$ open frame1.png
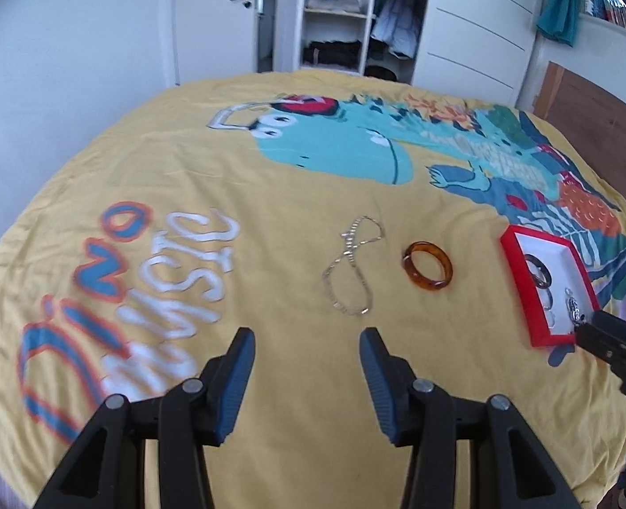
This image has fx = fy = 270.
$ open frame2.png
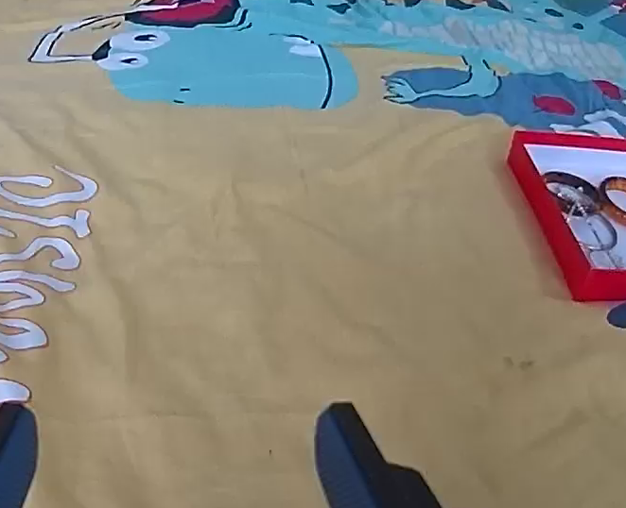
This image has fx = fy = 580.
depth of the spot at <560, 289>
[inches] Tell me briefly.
It's 18.4 inches away.
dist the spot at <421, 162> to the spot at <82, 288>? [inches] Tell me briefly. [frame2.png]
My estimate is 14.0 inches.
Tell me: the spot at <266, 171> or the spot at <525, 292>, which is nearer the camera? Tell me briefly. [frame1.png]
Closer: the spot at <525, 292>
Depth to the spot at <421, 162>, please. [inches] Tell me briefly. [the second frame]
Approximately 23.2 inches.
